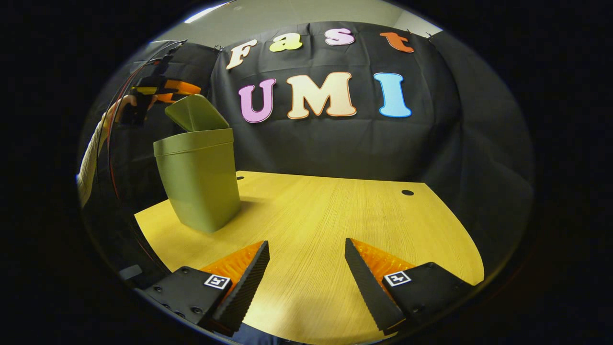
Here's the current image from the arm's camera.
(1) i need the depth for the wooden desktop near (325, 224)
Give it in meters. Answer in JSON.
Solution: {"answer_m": 0.387}
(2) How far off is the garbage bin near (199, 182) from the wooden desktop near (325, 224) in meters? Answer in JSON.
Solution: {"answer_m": 0.323}
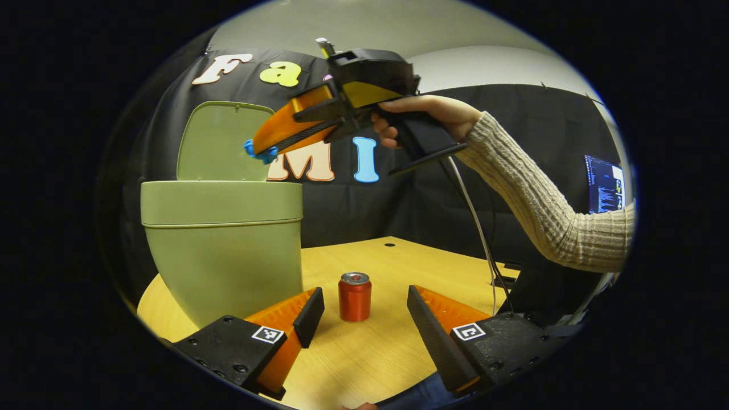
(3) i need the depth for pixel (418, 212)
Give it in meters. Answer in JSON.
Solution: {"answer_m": 1.143}
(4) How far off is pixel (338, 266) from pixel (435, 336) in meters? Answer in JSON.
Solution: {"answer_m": 0.544}
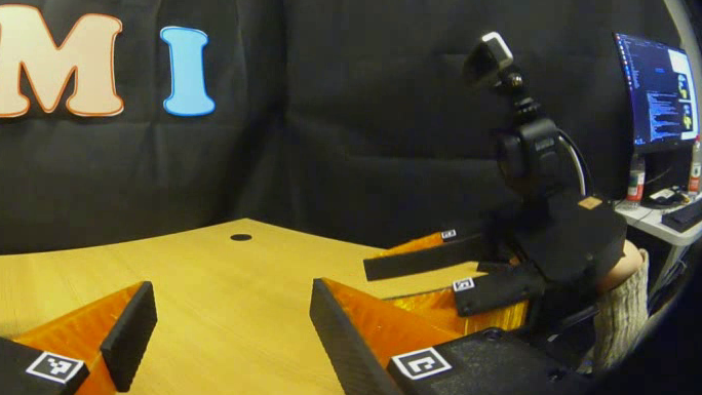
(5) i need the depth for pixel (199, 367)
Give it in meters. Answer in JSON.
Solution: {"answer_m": 0.271}
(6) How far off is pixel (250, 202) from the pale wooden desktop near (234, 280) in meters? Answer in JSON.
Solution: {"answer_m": 0.500}
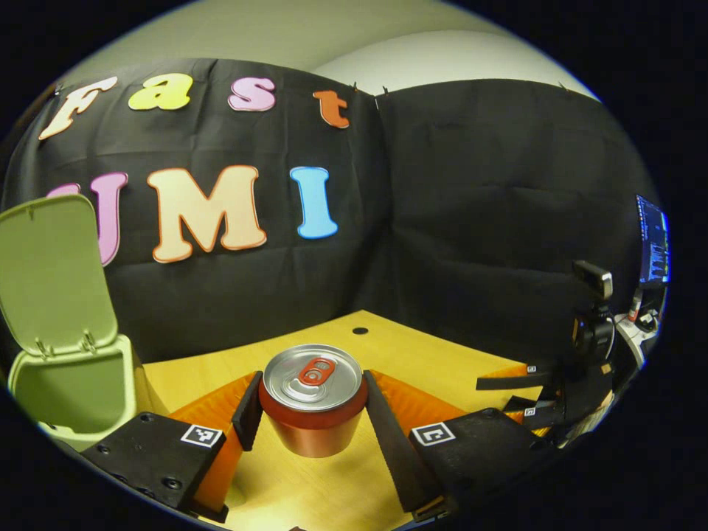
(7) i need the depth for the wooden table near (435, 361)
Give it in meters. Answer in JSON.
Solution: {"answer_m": 0.543}
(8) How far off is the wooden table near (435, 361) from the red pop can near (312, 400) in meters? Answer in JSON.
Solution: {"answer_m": 0.560}
